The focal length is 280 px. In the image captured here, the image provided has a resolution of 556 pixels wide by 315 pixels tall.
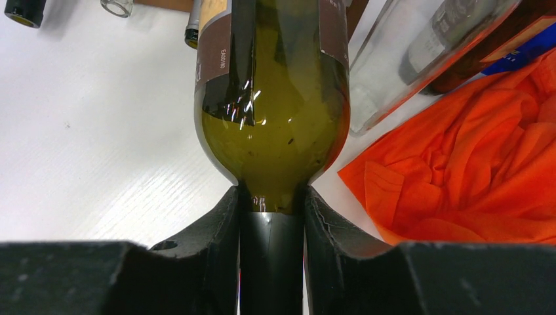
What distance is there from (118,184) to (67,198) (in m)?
0.06

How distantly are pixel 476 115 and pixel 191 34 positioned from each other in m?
0.31

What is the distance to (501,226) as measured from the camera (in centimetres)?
20.6

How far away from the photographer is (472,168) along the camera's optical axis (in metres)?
0.27

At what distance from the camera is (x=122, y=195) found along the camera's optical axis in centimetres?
30.3

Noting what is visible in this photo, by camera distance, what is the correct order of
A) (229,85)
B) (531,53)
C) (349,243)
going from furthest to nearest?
(531,53) > (229,85) > (349,243)

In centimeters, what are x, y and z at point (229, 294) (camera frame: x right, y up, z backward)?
(-1.6, -4.7, -9.7)

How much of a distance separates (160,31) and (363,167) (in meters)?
0.29

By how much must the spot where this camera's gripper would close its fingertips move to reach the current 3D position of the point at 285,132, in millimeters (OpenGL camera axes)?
(5, 27, 39)

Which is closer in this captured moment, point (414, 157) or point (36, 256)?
point (36, 256)

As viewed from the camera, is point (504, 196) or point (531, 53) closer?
point (504, 196)

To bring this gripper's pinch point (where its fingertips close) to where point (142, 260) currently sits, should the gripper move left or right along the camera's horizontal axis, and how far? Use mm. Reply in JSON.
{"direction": "left", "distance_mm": 18}

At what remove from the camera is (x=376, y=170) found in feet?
0.81

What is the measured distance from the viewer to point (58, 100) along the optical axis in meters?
0.32

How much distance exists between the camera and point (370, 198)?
0.24 metres

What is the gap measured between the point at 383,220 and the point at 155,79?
0.952ft

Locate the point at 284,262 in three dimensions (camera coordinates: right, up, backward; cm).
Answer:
(0.3, -4.2, -11.4)

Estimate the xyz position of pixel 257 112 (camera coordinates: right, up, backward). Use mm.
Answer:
(-7, 18, -109)

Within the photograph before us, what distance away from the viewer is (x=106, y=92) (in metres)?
0.32

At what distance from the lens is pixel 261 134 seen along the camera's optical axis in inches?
4.32

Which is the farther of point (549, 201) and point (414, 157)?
point (414, 157)

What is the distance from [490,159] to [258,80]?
259mm

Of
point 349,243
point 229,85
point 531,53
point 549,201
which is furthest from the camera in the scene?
point 531,53

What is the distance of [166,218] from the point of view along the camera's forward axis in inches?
11.78

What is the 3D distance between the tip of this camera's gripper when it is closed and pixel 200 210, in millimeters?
176

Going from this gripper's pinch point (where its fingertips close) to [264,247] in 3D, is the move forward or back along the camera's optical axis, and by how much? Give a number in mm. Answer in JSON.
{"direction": "back", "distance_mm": 36}

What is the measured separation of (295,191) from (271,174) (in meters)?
0.01
